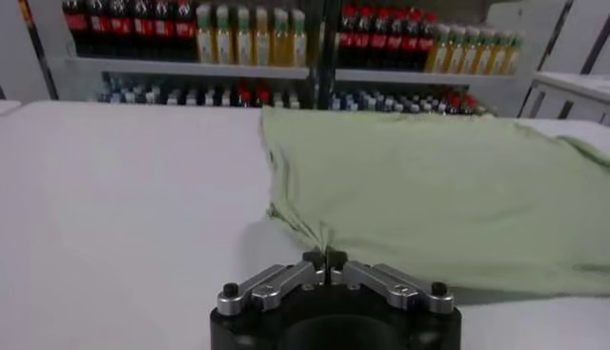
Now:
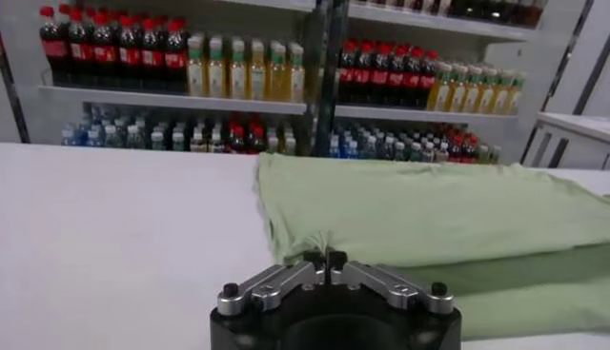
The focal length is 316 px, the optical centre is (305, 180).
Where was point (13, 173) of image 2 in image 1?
[75, 122]
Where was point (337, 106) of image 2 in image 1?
[338, 70]
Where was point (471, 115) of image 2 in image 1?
[468, 76]
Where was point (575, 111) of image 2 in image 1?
[582, 71]
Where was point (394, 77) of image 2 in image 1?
[392, 40]
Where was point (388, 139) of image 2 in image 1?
[388, 101]
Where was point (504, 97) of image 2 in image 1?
[502, 57]
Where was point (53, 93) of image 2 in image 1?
[77, 64]
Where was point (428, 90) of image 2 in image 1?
[426, 53]
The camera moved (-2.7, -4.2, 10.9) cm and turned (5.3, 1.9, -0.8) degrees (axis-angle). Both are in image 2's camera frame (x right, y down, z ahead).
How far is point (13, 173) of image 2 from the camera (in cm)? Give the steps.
In image 1: (75, 122)
Lens distortion: small
With the camera's turn undone = (75, 122) rotated by (-5.3, -1.9, 0.8) degrees = (62, 147)
Parallax in x = 62 - 13 = 49 px
Pixels from centre = 62 - 305 = -243 px
Depth = (focal length × move right - pixels from centre × move ahead) / parallax = (316 × (-2.7) - (-243) × 10.9) / 49 = (-853.2 - (-2648.7)) / 49 = 1795.5 / 49 = 36.6 cm
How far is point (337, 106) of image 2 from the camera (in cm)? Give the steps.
In image 1: (338, 70)
Lens distortion: small
With the camera's turn undone = (338, 70) rotated by (-5.3, -1.9, 0.8) degrees = (328, 102)
Parallax in x = 328 - 337 = -9 px, too small to triangulate
Depth ≈ 120.6 cm
